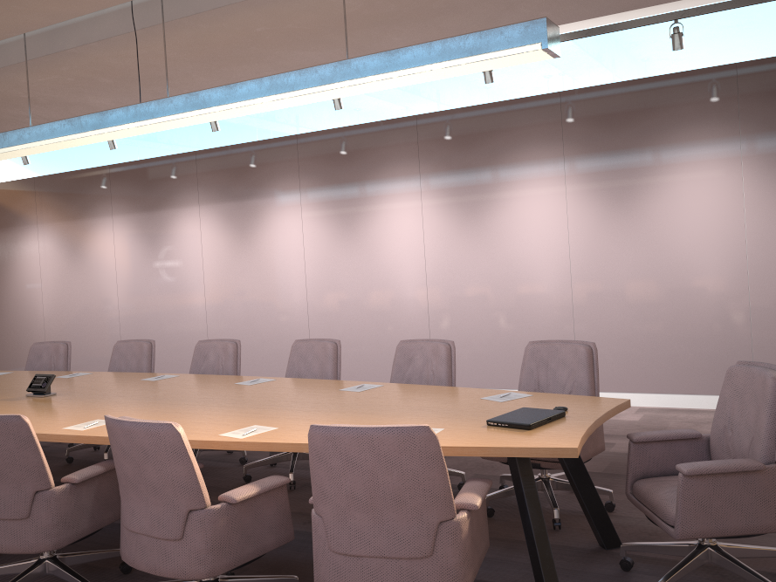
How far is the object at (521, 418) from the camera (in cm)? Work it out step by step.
Edges: (490, 418), (560, 418)
True size: about 32.1 cm
Size in the image = 560 - 490 = 70 px
Focal length: about 770 px
Distance from the camera = focal length * true size / size in the image = 770 * 32.1 / 70 = 353.1 cm
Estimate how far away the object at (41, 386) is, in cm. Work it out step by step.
Edges: (27, 394), (55, 374)
True size: about 22.9 cm
Size in the image = sqrt((55 - 27)^2 + (394 - 374)^2) = 34 px
Distance from the camera = focal length * true size / size in the image = 770 * 22.9 / 34 = 518.6 cm
